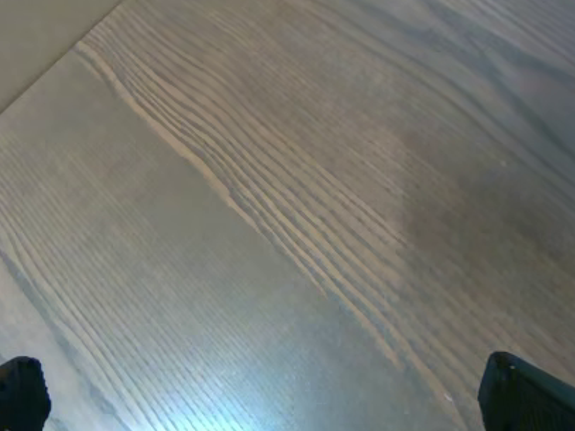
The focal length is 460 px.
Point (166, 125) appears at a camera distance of 44.0 centimetres.
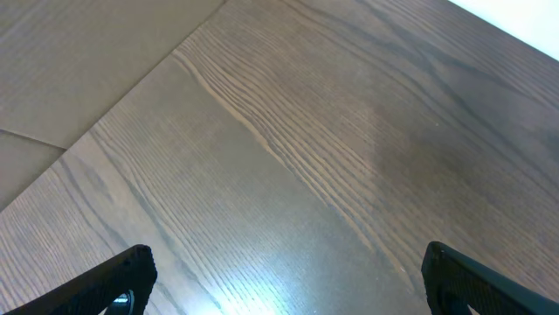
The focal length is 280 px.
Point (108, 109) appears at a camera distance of 48.7 centimetres.
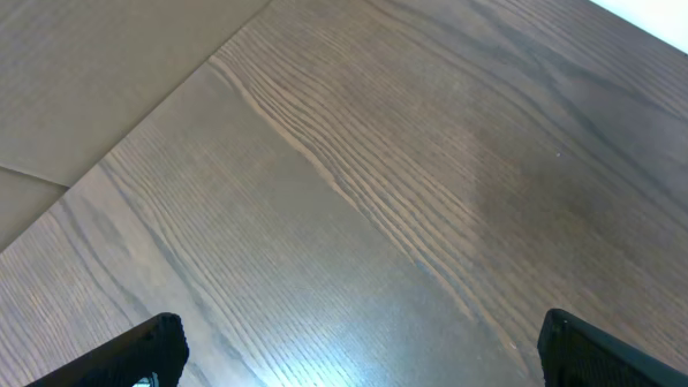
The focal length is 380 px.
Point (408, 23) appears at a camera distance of 45.8 centimetres.
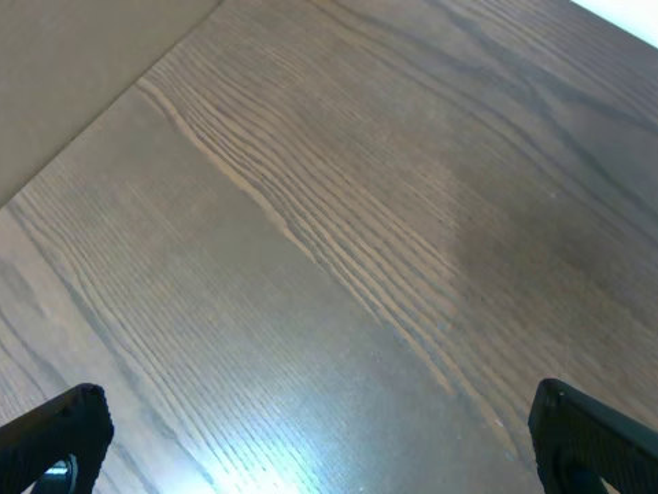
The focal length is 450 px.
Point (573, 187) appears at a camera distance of 38.9 centimetres.
